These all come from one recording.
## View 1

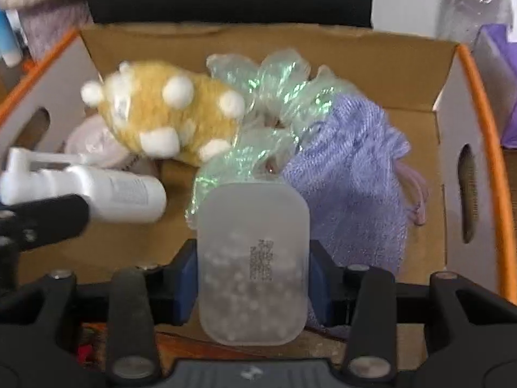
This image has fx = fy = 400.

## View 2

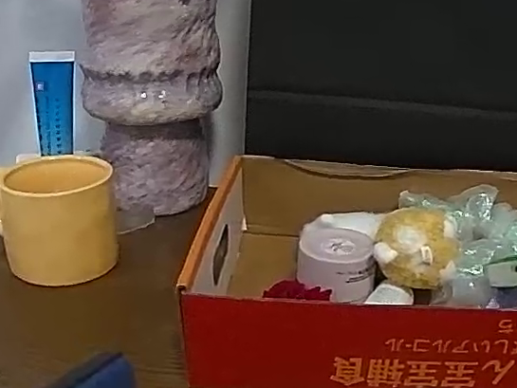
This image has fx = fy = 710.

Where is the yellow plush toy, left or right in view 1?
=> Left
